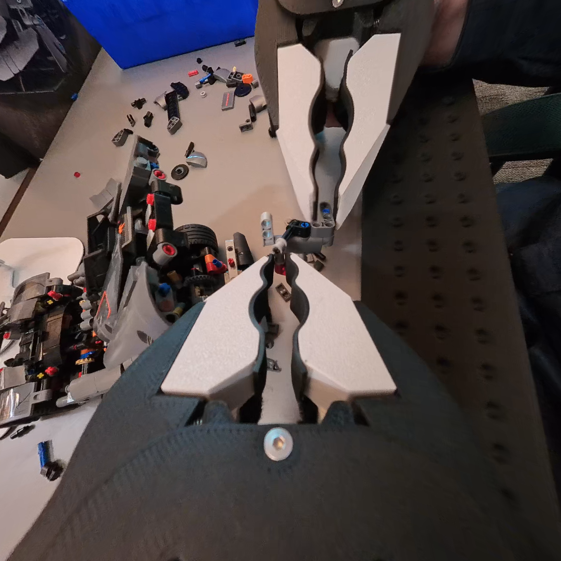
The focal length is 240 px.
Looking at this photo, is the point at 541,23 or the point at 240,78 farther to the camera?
the point at 240,78

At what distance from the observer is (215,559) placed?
36mm

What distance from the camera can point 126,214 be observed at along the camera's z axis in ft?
0.40

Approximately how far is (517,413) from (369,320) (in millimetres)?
132

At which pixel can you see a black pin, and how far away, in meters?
(283,238), 0.147 meters

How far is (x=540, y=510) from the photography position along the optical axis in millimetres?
122

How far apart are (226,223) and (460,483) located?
0.25 metres

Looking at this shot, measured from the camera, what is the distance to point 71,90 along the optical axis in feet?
1.39

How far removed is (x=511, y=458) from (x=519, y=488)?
0.045ft

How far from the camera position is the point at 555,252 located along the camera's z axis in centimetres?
16.3

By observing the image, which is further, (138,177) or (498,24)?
(498,24)

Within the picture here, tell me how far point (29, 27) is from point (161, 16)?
213 millimetres

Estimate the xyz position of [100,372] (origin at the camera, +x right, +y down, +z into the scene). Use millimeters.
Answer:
(-132, 67, 173)

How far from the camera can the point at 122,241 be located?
0.380 ft

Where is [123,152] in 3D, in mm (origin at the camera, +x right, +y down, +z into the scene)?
(-229, -187, 343)

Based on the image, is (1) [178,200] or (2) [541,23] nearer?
(1) [178,200]

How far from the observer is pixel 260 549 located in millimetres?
37

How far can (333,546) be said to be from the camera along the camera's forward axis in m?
0.04

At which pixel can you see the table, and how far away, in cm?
(242, 182), 27.1 cm
